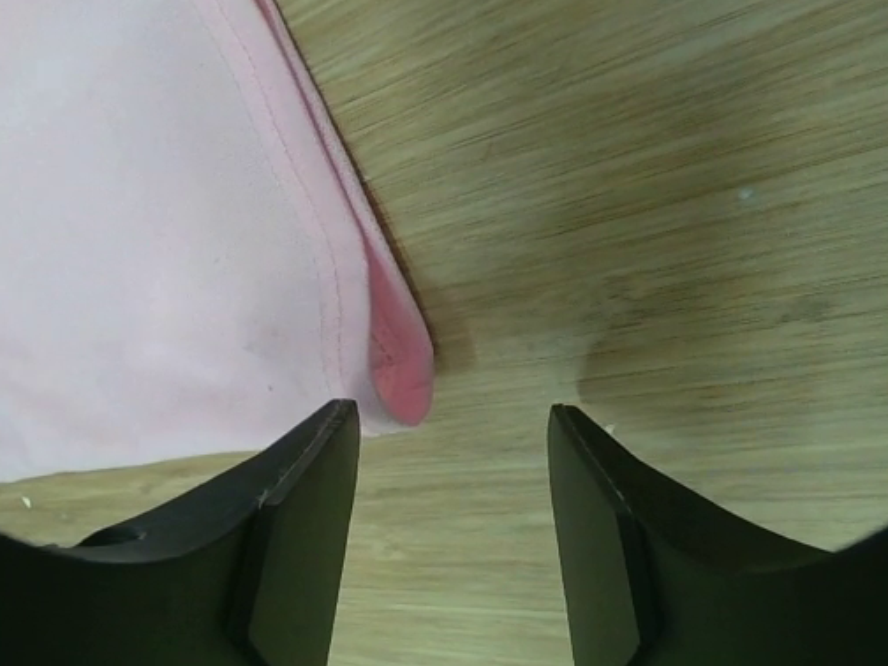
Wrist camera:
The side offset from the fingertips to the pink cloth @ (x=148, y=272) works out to 9 centimetres left.
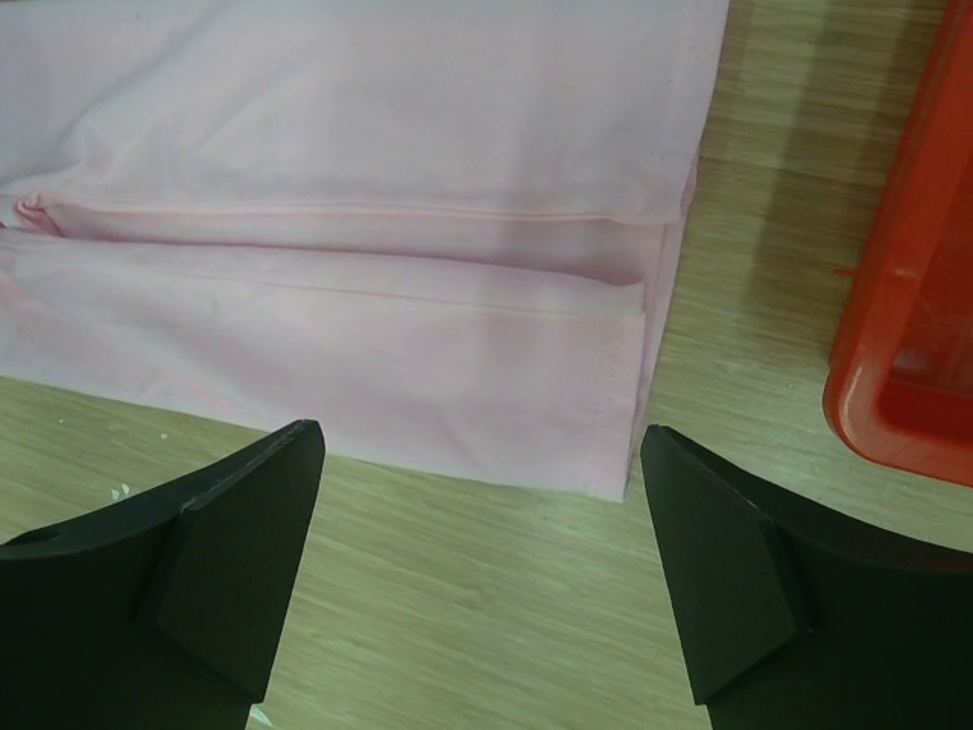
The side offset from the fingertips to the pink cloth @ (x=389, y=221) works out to 5 centimetres left.
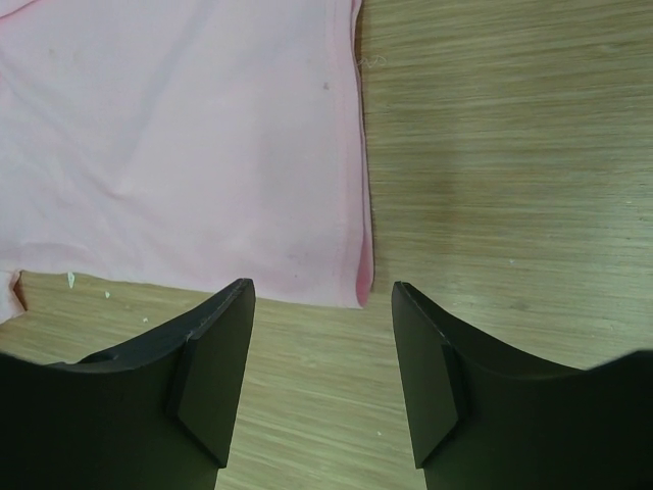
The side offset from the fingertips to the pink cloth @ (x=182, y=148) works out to 10 centimetres left.
